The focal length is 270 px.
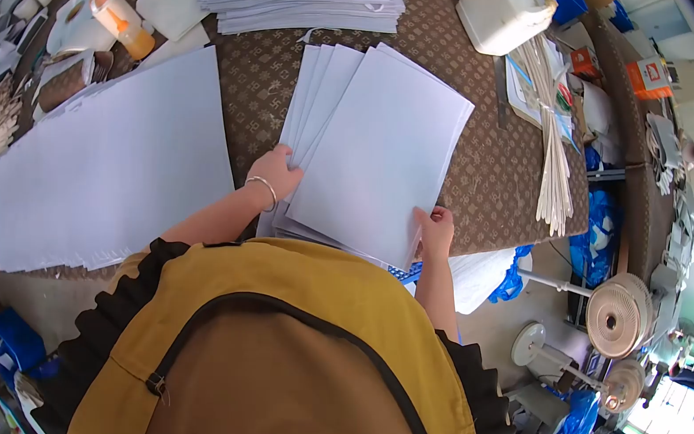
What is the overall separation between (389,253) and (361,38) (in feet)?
1.619

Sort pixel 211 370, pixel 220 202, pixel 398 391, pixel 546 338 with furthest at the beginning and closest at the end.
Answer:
pixel 546 338
pixel 220 202
pixel 398 391
pixel 211 370

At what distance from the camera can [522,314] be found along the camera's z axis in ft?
4.872

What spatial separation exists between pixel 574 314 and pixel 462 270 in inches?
51.13

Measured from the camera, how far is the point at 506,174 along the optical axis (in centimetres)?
61.7

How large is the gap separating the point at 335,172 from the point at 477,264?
0.932 m

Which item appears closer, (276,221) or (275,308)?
(275,308)

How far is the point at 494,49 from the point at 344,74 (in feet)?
1.473

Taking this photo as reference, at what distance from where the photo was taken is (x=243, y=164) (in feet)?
1.648

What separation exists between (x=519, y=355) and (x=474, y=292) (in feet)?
2.830

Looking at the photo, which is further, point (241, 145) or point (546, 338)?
point (546, 338)

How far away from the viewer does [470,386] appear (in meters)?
0.194

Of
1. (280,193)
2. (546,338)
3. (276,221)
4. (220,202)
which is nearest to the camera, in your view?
(220,202)

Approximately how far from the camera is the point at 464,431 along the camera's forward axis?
0.515ft

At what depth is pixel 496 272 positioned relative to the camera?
1.171 m

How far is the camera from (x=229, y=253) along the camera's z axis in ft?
0.755

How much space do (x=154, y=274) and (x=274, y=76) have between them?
46.4 cm

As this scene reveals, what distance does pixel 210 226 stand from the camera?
33.0 centimetres

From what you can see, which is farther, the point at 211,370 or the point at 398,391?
the point at 398,391

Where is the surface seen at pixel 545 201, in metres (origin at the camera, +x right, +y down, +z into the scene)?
(0.581, -0.050, 0.638)

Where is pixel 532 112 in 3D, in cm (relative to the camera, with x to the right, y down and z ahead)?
(54.1, -30.9, 61.5)

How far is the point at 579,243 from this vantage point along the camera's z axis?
1393mm

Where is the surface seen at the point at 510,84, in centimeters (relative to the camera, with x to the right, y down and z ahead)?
(47.1, -38.2, 60.6)
